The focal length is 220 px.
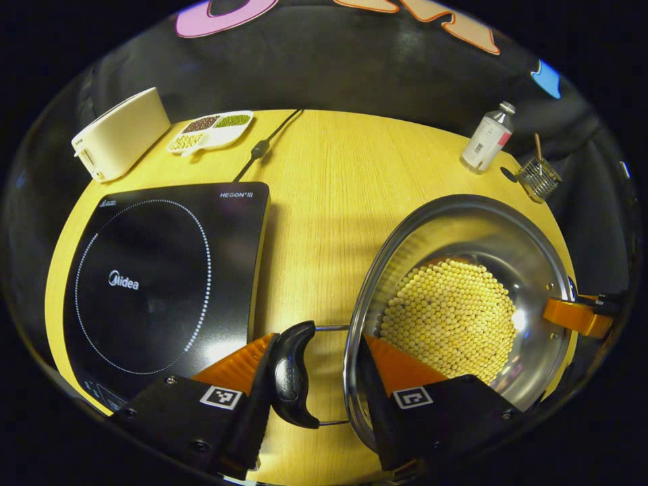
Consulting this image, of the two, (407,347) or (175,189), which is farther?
(175,189)

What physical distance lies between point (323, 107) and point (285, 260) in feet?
1.30

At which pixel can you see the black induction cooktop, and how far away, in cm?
(163, 283), 14.8 cm

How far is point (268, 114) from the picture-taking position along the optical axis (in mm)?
361

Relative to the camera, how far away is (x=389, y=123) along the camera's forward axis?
1.221 ft

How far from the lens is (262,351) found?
0.11 m

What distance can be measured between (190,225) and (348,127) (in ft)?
1.08

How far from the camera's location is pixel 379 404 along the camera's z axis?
6.2cm

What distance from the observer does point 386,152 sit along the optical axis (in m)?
0.32

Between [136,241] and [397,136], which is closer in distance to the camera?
[136,241]

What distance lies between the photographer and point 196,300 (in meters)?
0.15

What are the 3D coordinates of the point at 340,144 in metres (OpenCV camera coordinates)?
(0.028, -0.182, 0.316)

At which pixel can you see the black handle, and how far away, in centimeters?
[291,371], 9.4 centimeters

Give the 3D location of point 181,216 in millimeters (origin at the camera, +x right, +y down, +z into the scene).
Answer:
(-142, -31, 180)

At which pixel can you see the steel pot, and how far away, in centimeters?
(497,236), 17.3 centimeters

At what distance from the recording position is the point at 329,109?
0.39 m

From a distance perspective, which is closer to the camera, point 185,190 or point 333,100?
point 185,190

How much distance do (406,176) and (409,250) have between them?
0.578 feet

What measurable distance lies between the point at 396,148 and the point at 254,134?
248 mm

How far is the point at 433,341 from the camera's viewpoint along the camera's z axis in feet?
0.52
